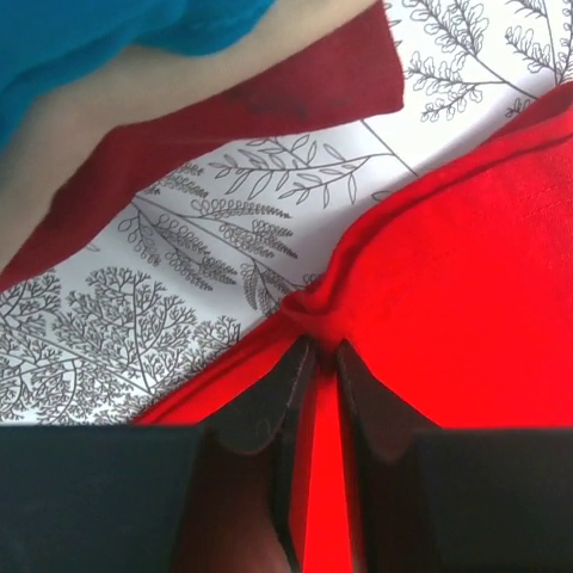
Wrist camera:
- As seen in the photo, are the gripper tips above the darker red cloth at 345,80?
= no
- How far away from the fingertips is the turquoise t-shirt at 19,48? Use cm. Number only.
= 11.4
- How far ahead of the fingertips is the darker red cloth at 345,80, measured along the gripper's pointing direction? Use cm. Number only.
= 1.7
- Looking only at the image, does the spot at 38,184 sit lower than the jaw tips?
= no
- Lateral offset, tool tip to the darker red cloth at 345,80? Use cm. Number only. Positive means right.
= 0.5
